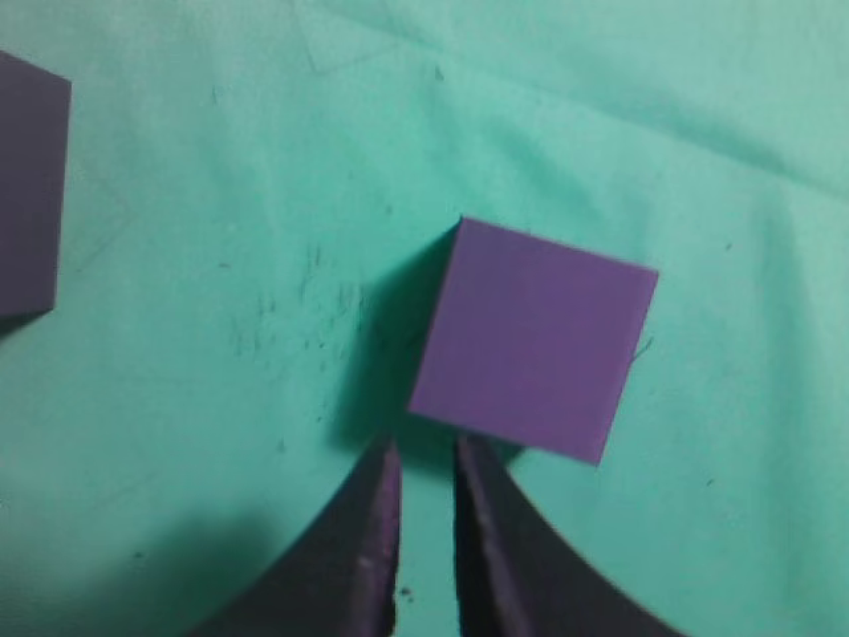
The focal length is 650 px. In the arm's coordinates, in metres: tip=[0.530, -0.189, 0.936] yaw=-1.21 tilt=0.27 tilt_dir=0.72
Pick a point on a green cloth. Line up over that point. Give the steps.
Green cloth: pixel (267, 159)
Where the gripper would land: (437, 351)
Error right in the image ≈ -0.061 m
Error up in the image ≈ 0.053 m
Image right, in the arm's axes = (cos(yaw), sin(yaw)) = (cos(-1.21), sin(-1.21)) = (0.353, -0.936)
Image up, in the arm's axes = (-sin(yaw), cos(yaw)) = (0.936, 0.353)
Move = error right · image right + error up · image up = -0.061 · (0.353, -0.936) + 0.053 · (0.936, 0.353) = (0.028, 0.076) m
New position = tip + move = (0.530, -0.189) + (0.028, 0.076) = (0.558, -0.113) m
Distance to move = √(0.028² + 0.076²) = 0.081 m
Lined up already (within 0.02 m)? 0.081 ≥ 0.02, so no
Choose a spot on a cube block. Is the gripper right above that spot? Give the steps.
Cube block: pixel (533, 340)
Where the gripper would land: (437, 351)
Error right in the image ≈ 0.026 m
Error up in the image ≈ 0.003 m
Image right, in the arm's axes = (cos(yaw), sin(yaw)) = (cos(-1.21), sin(-1.21)) = (0.353, -0.936)
Image up, in the arm's axes = (-sin(yaw), cos(yaw)) = (0.936, 0.353)
Move = error right · image right + error up · image up = 0.026 · (0.353, -0.936) + 0.003 · (0.936, 0.353) = (0.012, -0.023) m
New position = tip + move = (0.530, -0.189) + (0.012, -0.023) = (0.542, -0.212) m
Distance to move = √(0.012² + (-0.023)²) = 0.026 m
Lined up (within 0.02 m)? 0.026 ≥ 0.02, so no
